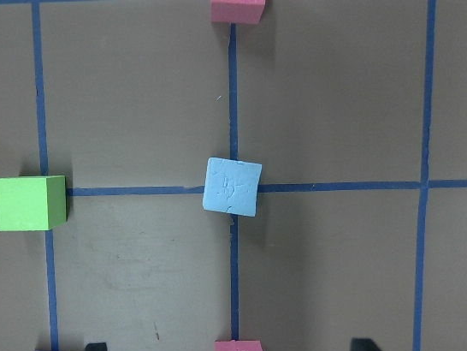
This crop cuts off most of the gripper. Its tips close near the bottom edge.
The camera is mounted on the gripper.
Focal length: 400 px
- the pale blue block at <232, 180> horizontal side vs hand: Right.
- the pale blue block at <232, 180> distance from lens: 44.4 cm.
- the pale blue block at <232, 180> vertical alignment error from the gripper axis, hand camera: Up 5.5 cm.
